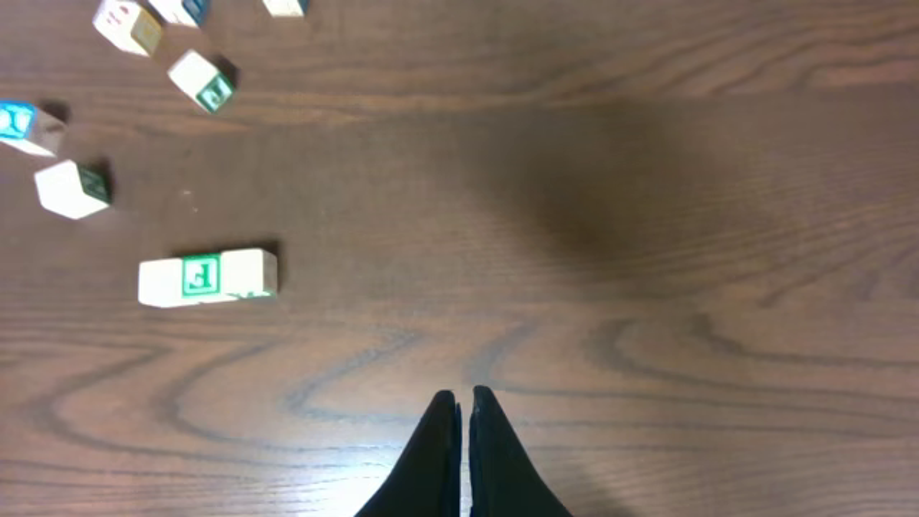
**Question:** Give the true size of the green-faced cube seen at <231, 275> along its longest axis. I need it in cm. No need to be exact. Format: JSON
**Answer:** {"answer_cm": 10}

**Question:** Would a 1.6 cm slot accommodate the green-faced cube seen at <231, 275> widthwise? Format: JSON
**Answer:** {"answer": false}

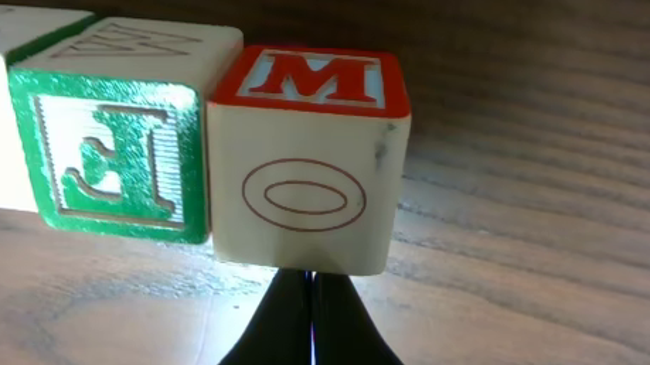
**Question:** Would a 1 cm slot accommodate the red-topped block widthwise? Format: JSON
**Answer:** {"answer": false}

